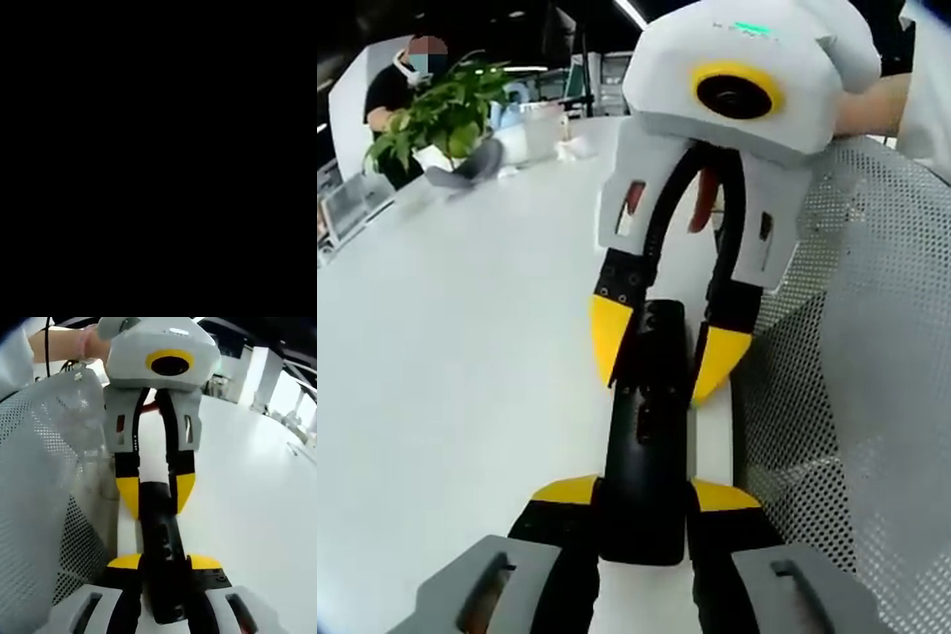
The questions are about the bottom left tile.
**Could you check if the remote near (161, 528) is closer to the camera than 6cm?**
No

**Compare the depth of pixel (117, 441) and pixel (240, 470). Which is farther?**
pixel (240, 470)

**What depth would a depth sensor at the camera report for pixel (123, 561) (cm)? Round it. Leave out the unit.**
9

